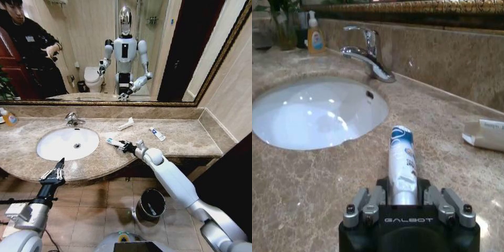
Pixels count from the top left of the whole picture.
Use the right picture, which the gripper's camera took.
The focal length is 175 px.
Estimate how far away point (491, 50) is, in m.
0.371
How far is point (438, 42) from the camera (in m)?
0.463
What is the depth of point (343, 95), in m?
0.600
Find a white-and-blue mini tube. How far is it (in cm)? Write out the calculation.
Pixel: (401, 160)
Edge pixels: (388, 165), (416, 165)
Size in the image = 416 - 388 = 28 px
Real size ~ 3.5 cm
Depth = focal length * real size / size in the image = 175 * 3.5 / 28 = 21.9 cm
